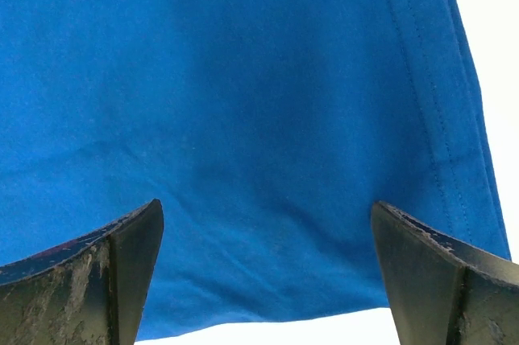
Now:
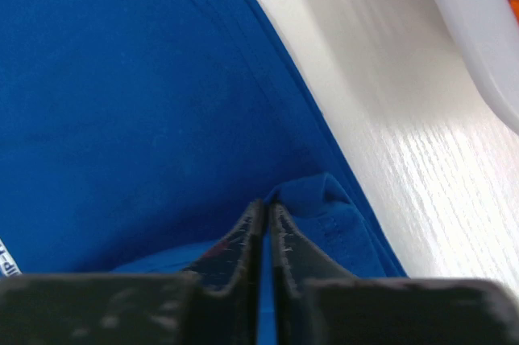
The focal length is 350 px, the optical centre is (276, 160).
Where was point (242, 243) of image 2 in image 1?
on the gripper
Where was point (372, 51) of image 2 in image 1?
out of view
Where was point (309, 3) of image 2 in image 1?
out of view
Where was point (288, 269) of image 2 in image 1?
on the gripper
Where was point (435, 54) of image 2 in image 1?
out of view
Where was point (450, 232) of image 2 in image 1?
out of view
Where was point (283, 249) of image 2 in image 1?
on the gripper
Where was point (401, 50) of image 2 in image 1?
out of view
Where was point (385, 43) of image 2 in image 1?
out of view
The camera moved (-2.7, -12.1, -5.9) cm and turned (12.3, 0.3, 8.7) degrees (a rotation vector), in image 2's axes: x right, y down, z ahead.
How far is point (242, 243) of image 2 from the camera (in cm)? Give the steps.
In image 1: it moves with the camera, so can't triangulate
Estimated depth ≈ 9.7 cm
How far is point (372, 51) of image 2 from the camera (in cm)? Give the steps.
In image 1: out of view, so can't triangulate
Estimated depth ≈ 18.4 cm
